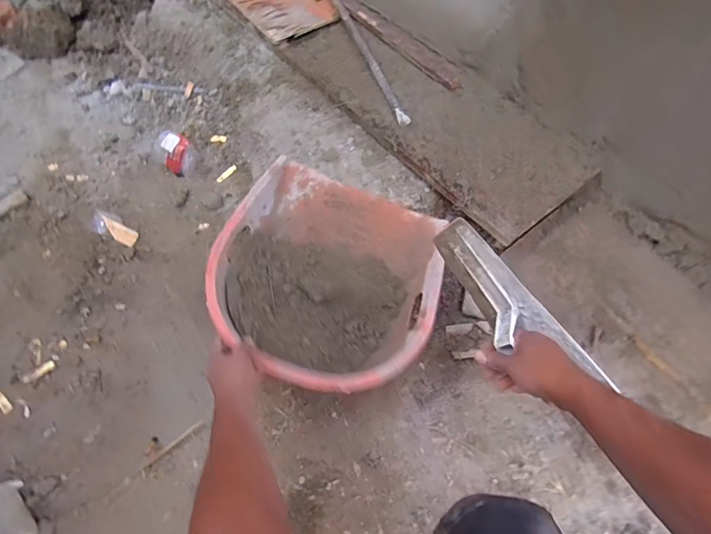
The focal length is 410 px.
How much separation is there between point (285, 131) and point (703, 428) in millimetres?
992

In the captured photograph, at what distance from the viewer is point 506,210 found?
853 mm

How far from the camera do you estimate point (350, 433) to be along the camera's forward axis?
746mm

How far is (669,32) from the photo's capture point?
0.736m

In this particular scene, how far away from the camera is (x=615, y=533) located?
2.347 feet

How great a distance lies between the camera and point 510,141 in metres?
0.930

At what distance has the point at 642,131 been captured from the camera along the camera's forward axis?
2.760ft

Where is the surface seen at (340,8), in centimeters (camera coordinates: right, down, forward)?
(-4.5, -67.2, 108.3)

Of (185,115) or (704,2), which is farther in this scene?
(185,115)

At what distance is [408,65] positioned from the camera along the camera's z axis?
3.380ft

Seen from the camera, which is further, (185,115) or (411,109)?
(185,115)

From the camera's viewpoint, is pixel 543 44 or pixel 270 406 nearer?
pixel 270 406

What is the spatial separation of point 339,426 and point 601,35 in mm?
854

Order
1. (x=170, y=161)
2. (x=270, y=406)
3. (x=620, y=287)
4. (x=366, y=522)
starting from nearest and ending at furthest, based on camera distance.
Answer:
1. (x=366, y=522)
2. (x=270, y=406)
3. (x=620, y=287)
4. (x=170, y=161)

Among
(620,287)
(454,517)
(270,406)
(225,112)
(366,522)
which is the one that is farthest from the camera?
(225,112)

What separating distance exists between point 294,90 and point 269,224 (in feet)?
1.288

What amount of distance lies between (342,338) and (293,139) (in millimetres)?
485

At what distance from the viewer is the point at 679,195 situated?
853 millimetres

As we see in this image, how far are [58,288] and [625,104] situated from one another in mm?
1192

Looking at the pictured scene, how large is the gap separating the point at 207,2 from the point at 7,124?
673 millimetres

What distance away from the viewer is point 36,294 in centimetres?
82.3

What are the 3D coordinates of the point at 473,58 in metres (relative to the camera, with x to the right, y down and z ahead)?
(0.273, -0.493, 1.013)

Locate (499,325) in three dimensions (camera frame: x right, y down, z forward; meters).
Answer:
(0.201, 0.083, 0.614)
